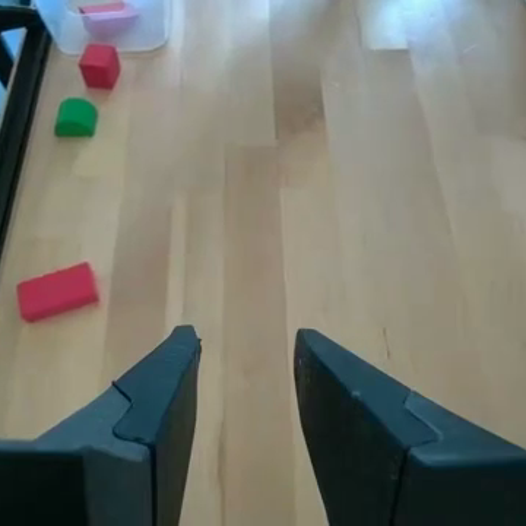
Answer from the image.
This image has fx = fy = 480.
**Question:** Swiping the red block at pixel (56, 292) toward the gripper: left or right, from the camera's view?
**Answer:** right

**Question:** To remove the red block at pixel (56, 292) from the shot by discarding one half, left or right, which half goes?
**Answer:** left

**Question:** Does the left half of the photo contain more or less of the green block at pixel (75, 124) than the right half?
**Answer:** more

